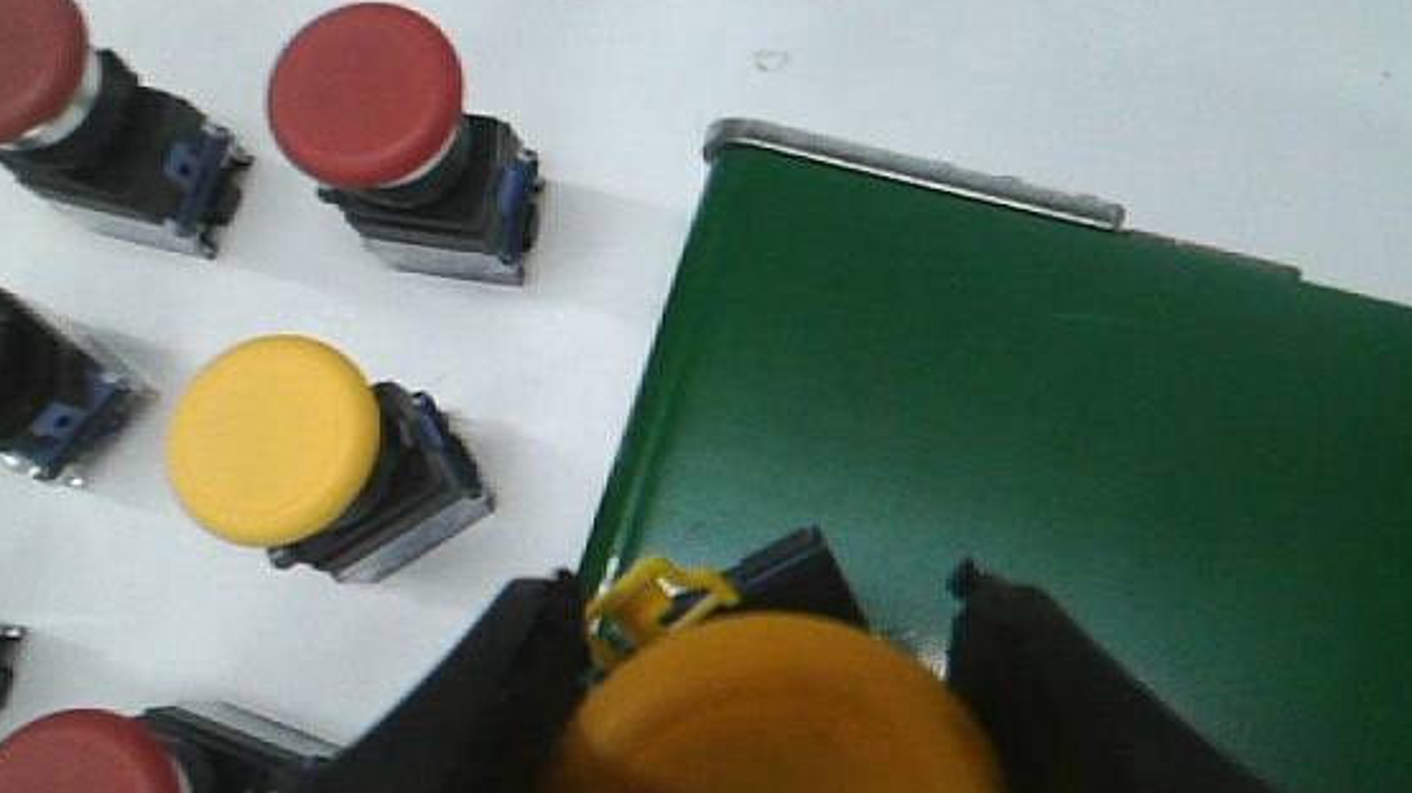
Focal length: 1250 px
Q1. How wide is the red button at <368, 80> from the gripper's point of view (cm)?
A1. 3.7

Q2. Is the yellow button at <276, 424> small enough across to fit a 9 centimeters opening? True or false?
A2. true

